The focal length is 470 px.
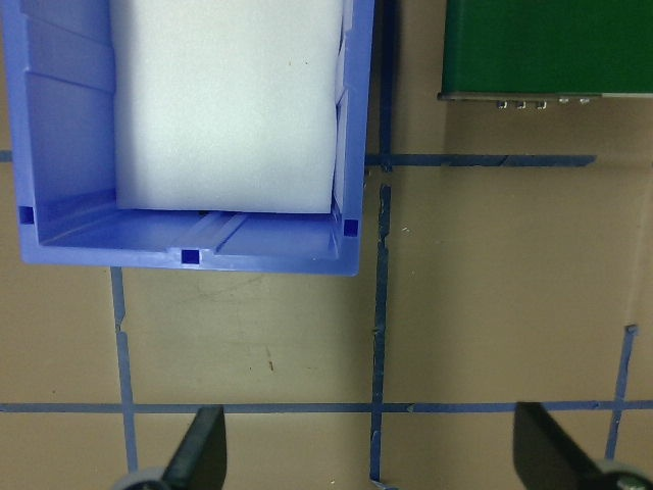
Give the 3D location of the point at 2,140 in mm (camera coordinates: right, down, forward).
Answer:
(-280, -90, 401)

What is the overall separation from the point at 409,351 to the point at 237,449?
0.198 metres

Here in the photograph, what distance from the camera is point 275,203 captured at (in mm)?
381

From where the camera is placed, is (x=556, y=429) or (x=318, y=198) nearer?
(x=556, y=429)

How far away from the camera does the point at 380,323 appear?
1.448 feet

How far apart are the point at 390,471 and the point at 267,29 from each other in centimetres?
42.3

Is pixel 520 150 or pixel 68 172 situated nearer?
pixel 68 172

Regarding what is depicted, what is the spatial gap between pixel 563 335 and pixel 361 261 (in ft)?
0.673

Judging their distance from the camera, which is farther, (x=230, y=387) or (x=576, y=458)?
(x=230, y=387)

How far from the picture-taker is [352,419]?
1.521ft

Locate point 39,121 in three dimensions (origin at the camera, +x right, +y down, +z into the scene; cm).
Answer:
(-17.0, -7.2, 27.5)

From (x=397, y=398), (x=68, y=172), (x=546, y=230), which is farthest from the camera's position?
(x=397, y=398)

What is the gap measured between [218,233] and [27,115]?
0.131 m

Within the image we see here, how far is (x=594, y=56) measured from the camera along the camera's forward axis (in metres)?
0.326

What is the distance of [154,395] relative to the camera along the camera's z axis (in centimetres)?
45.7

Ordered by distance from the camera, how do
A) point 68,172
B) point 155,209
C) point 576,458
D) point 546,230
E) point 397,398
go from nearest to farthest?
point 576,458 < point 68,172 < point 155,209 < point 546,230 < point 397,398

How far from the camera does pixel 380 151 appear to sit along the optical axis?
0.406m

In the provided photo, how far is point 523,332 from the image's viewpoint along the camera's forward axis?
17.51 inches

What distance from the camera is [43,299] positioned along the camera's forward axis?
0.434 meters

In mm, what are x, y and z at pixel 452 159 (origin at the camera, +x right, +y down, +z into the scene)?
(105, -74, 408)

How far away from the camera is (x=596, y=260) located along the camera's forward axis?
430mm

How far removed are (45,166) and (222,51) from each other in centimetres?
15.3

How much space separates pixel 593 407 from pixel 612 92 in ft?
0.999
